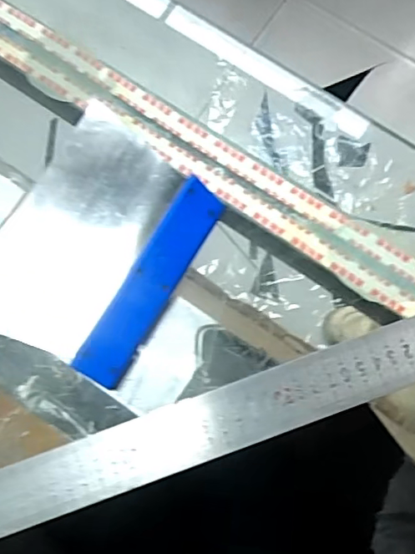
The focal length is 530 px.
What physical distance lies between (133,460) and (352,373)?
0.143m

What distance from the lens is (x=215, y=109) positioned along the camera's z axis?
1.339 m

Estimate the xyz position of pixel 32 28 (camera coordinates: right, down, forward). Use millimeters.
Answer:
(-124, -175, 387)

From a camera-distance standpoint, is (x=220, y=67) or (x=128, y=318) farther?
(x=220, y=67)

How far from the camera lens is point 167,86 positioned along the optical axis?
52.16 inches

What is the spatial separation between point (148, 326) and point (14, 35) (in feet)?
0.761

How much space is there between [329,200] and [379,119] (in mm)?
235

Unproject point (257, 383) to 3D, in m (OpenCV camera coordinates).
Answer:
(0.031, 0.065, 0.321)

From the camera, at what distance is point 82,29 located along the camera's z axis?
1.273 meters

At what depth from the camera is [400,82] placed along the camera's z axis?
53.34 inches

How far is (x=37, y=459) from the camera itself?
31.7cm

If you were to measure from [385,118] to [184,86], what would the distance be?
19.34 inches

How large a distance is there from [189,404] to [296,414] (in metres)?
0.065

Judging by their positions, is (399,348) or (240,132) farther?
(240,132)

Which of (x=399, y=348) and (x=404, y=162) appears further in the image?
(x=404, y=162)

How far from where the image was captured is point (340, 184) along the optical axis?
1293mm

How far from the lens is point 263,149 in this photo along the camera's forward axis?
1321 mm

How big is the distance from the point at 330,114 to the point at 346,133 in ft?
0.197

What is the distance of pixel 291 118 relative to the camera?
51.73 inches

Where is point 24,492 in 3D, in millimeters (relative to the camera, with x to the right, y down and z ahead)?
(-110, 130, 311)

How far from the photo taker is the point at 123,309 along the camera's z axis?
32.2 centimetres
